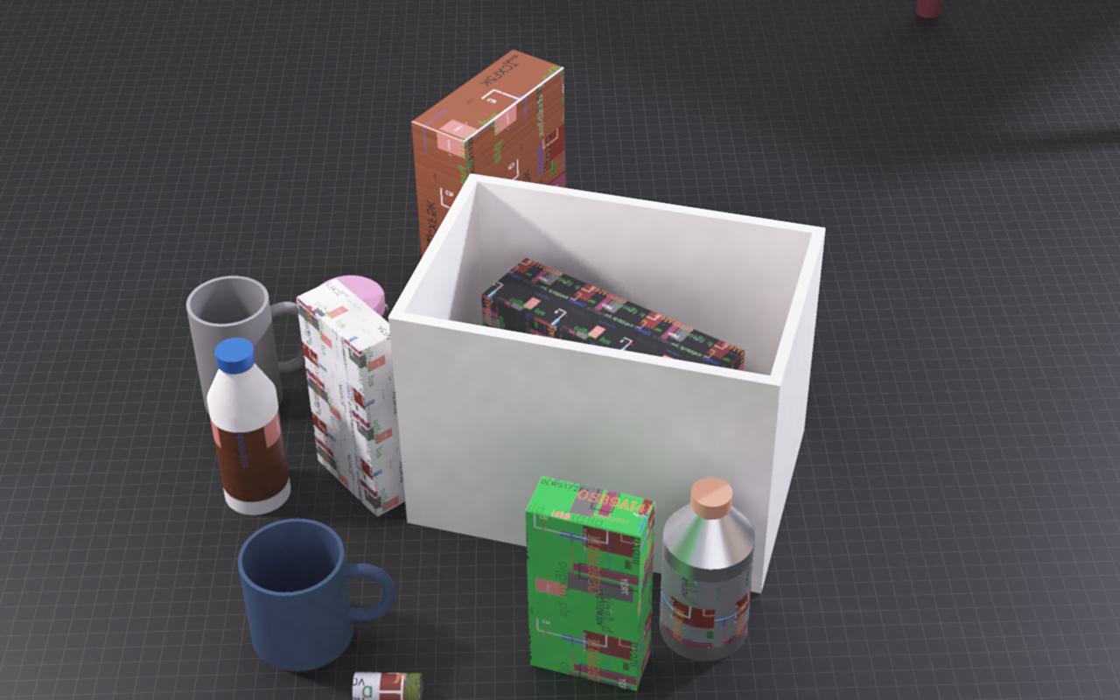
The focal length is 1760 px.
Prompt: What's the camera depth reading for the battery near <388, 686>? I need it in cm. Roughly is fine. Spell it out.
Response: one hundred thirty-one centimetres

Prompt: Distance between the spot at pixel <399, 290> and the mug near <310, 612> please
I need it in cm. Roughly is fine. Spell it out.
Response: forty-eight centimetres

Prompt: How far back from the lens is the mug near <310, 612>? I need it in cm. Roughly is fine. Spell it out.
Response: one hundred thirty-two centimetres

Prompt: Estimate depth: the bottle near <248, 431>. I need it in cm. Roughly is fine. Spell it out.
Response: one hundred forty-two centimetres

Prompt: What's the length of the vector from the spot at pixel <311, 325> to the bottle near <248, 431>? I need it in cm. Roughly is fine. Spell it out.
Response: ten centimetres

